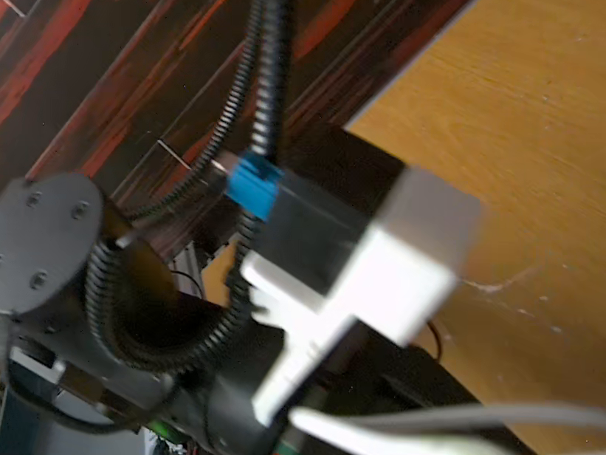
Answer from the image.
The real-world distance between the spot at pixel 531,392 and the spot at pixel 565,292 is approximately 7.1 centimeters.
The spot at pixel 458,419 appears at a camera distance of 17.0 centimeters.
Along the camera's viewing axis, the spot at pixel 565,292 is 39.2 centimeters out.
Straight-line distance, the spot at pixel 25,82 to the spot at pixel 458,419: 62.3 centimeters.
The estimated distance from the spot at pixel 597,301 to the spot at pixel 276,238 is 30.8 centimeters.
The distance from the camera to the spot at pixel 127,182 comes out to 69.6 centimeters.
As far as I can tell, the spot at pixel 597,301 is 37.7 centimeters from the camera.
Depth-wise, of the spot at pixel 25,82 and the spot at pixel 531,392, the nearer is the spot at pixel 531,392.
